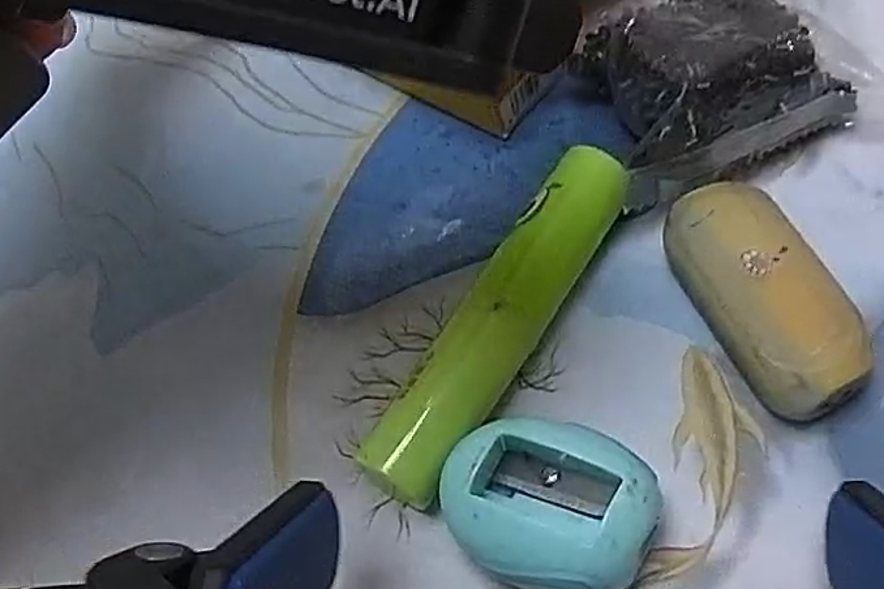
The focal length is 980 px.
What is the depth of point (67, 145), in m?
0.250
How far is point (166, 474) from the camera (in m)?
0.192
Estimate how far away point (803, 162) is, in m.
0.215
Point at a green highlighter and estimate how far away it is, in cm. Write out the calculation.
Position in the image: (486, 340)
Edges: (386, 489), (608, 156)
Span in the image = sqrt((608 - 386)**2 + (489 - 156)**2) = 400 px
True span ~ 8.1 cm
Depth = focal length * true span / span in the image = 980 * 8.1 / 400 = 19.8 cm
